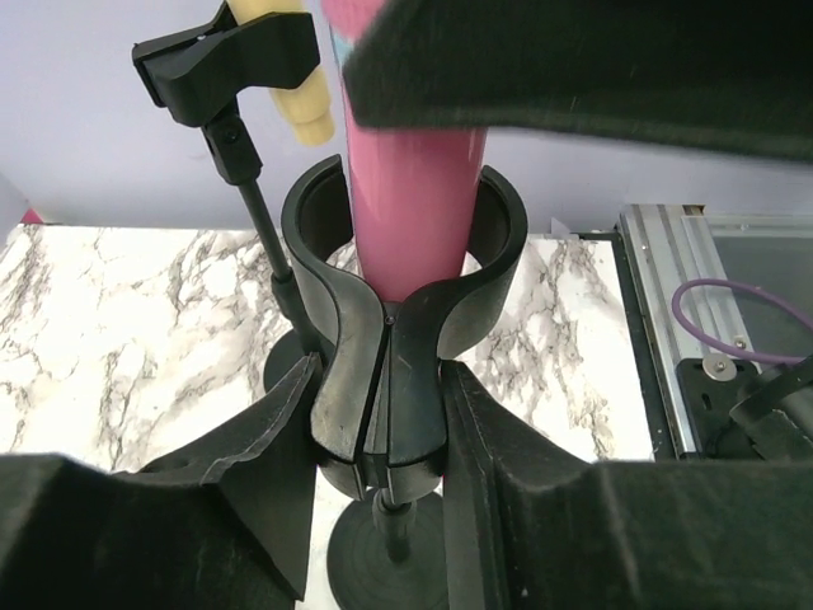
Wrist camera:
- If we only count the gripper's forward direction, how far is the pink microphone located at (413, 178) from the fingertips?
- 11 millimetres.
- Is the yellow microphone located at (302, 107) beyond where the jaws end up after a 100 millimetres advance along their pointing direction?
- Yep.
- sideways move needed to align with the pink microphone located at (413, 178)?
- Right by 7 millimetres.
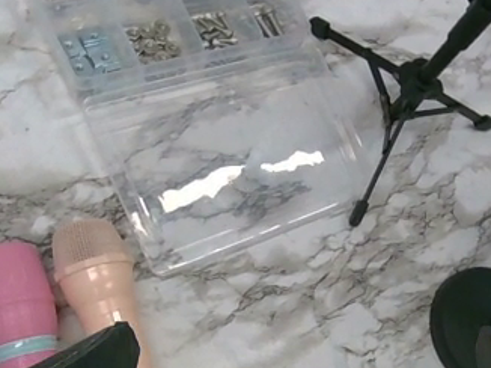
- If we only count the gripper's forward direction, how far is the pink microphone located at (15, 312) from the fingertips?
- 117 millimetres.
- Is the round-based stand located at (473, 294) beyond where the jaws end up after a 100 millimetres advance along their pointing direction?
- Yep.
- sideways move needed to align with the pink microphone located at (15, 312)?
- Left by 179 millimetres.
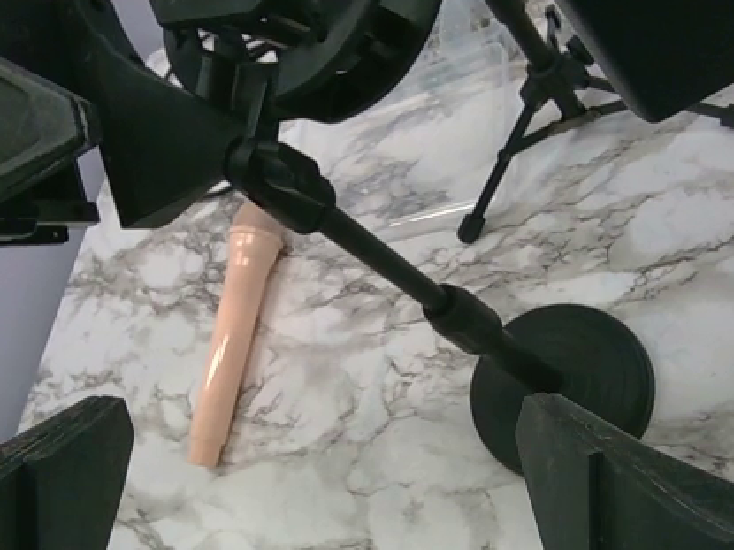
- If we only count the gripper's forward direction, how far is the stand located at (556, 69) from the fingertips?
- 314 millimetres.
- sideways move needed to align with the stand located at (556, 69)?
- Right by 136 millimetres.
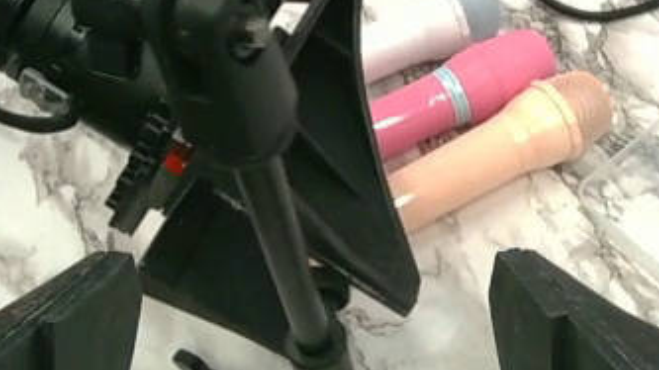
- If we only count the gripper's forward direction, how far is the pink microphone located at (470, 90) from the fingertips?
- 241 millimetres.
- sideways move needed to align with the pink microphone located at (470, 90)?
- Right by 79 millimetres.
